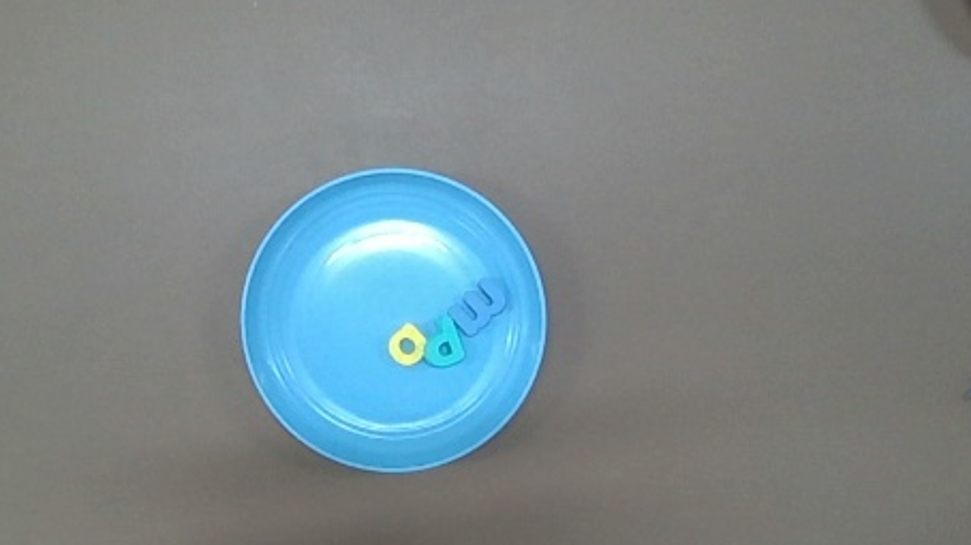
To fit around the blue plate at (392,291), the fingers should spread 196 mm.
